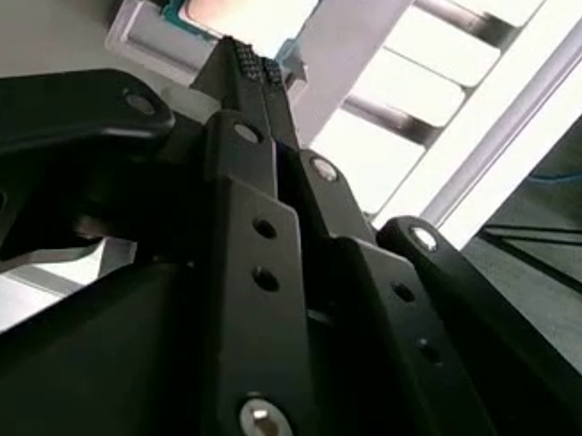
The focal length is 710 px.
Q: ok so pixel 97,365 and pixel 241,123, which one is further away from the camera in this shot
Use a full sentence.
A: Of pixel 97,365 and pixel 241,123, the one with the larger depth is pixel 241,123.
Q: closer to camera: pixel 98,379 or pixel 524,271? Use a full sentence.
A: Between pixel 98,379 and pixel 524,271, the one more in the foreground is pixel 98,379.
Q: Roughly how far is pixel 155,274 from pixel 467,388 in the actual scene in cm? Use a full sentence.
A: From pixel 155,274 to pixel 467,388 it is 3.9 cm.
Q: depth of pixel 155,274
I need it in cm. Use a full sentence.
A: Measured from the camera, pixel 155,274 is 8.7 cm away.
Q: Depth reading at pixel 568,193 in cm? Use a full sentence.
A: The camera depth at pixel 568,193 is 136.6 cm.
Q: In three-dimensional space, how far apart are pixel 524,271 and pixel 241,123 in cm? Use a full sentence.
A: The straight-line distance between pixel 524,271 and pixel 241,123 is 141.8 cm.
